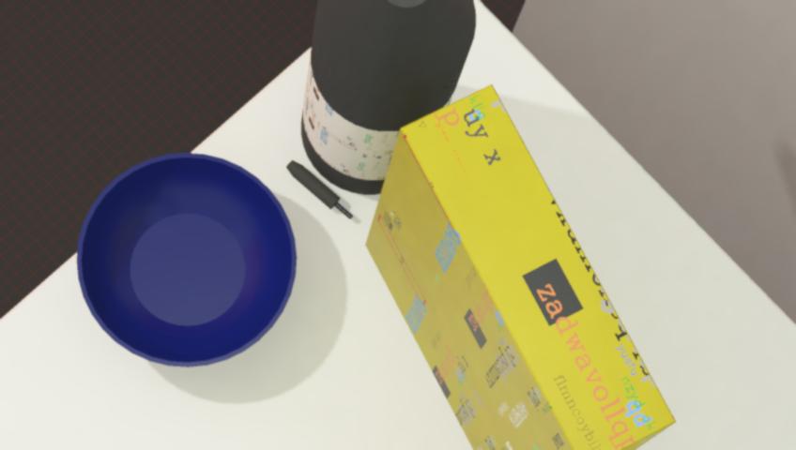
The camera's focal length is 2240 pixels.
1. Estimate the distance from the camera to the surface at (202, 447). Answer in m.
1.40 m.
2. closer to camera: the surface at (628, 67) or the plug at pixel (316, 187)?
The plug at pixel (316, 187).
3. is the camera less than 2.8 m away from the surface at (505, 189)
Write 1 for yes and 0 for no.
1
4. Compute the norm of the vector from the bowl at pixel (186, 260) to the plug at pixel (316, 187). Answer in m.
0.10 m.
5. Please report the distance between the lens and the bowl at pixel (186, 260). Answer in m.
1.42 m.
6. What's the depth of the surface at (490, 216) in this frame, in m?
1.15 m.
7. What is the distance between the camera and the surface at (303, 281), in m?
1.42 m.
